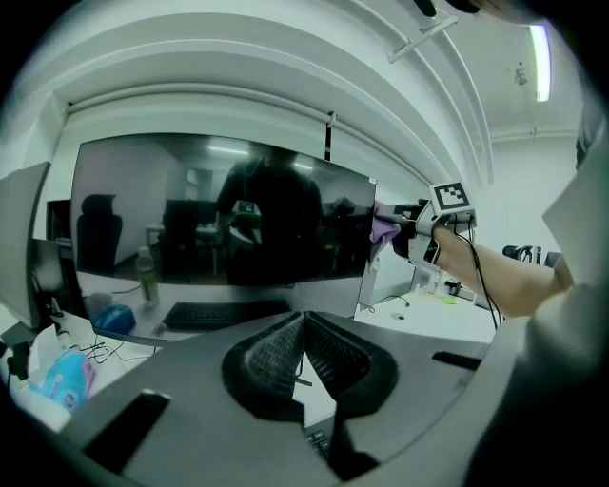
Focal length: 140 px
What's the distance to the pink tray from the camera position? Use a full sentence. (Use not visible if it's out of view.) not visible
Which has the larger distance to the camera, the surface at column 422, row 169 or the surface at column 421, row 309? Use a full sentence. Of the surface at column 422, row 169 and the surface at column 421, row 309, the more remote from the camera is the surface at column 422, row 169.
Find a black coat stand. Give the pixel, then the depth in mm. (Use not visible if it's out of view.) not visible
